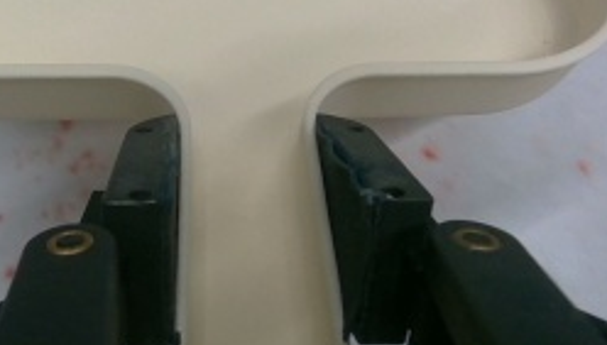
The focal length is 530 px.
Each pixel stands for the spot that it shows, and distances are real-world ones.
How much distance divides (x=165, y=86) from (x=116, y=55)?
34 millimetres

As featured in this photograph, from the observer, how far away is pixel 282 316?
9.5 cm

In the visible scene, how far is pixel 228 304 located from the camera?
0.095 meters

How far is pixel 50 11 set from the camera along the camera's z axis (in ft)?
0.421

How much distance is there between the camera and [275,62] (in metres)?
0.128

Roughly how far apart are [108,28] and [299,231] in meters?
0.072

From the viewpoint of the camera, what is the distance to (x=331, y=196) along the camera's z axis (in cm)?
9.2

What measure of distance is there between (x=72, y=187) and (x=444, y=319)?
0.117 m

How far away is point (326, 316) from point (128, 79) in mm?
56

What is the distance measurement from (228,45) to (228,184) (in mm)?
41

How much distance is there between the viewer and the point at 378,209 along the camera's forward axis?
7.6 cm

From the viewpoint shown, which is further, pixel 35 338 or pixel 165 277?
pixel 165 277

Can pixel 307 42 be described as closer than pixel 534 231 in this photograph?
Yes

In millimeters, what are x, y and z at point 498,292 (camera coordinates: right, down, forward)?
(22, 14, 65)

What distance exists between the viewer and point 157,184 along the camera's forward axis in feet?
0.246

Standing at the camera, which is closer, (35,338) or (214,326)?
(35,338)

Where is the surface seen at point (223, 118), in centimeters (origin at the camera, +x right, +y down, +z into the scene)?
(-1.8, -1.2, 11.5)

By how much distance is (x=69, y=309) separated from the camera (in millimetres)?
54

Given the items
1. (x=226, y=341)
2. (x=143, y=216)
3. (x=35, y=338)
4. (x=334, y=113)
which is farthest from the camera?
(x=334, y=113)

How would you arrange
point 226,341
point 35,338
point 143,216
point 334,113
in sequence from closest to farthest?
1. point 35,338
2. point 143,216
3. point 226,341
4. point 334,113

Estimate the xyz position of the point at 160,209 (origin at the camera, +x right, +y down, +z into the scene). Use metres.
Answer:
(-0.020, 0.005, 0.071)

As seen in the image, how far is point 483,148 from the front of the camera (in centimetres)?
17.1

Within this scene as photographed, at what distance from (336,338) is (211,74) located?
67 millimetres
